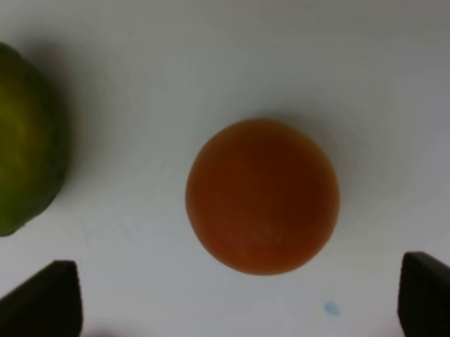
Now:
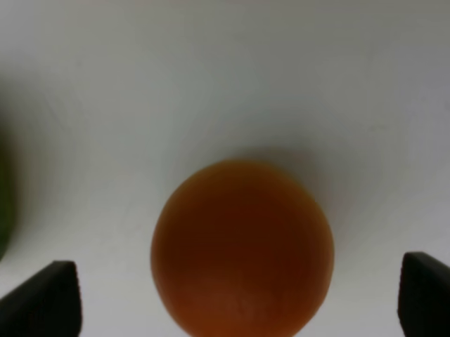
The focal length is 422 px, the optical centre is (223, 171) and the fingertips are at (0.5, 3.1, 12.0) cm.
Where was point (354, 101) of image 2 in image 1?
[359, 78]
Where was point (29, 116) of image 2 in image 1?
[84, 75]
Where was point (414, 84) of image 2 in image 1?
[412, 67]
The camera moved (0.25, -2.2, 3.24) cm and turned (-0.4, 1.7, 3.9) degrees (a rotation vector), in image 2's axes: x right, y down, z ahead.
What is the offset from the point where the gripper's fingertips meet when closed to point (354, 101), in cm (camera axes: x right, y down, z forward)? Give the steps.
Match in image 1: (359, 78)
Lens distortion: small
Corrected for the turn = (359, 78) rotated by (0.4, -1.7, -3.9) degrees = (339, 67)
Parallax in y = 67 - 101 = -34 px
Pixels from centre = 67 - 171 = -104 px
Depth = (focal length * move down - pixels from centre * move ahead) / parallax = (422 * (-2.2) - (-104) * 3.24) / (-34) = (-928.4 - (-336.96)) / (-34) = -591.44 / (-34) = 17.4 cm
Right of the camera = (x - centre x) * depth / focal length = (354 - 223) * 17.4 / 422 = 5.4 cm
Down from the camera = (y - centre y) * depth / focal length = (101 - 171) * 17.4 / 422 = -2.9 cm
Offset = (right, down, depth) - fingertips = (5.4, -2.9, 17.4) - (0.5, 3.1, 12.0) = (4.9, -6.0, 5.4) cm
Between the fingers? no
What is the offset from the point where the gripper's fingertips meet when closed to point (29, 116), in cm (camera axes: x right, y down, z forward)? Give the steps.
Match in image 1: (84, 75)
Lens distortion: small
Corrected for the turn = (84, 75) rotated by (0.4, -1.7, -3.9) degrees = (63, 81)
Parallax in y = 81 - 116 = -35 px
Pixels from centre = 81 - 171 = -90 px
Depth = (focal length * move down - pixels from centre * move ahead) / parallax = (422 * (-2.2) - (-90) * 3.24) / (-35) = (-928.4 - (-291.6)) / (-35) = -636.8 / (-35) = 18.2 cm
Right of the camera = (x - centre x) * depth / focal length = (29 - 223) * 18.2 / 422 = -8.4 cm
Down from the camera = (y - centre y) * depth / focal length = (116 - 171) * 18.2 / 422 = -2.4 cm
Offset = (right, down, depth) - fingertips = (-8.4, -2.4, 18.2) - (0.5, 3.1, 12.0) = (-8.9, -5.5, 6.2) cm
Between the fingers? no
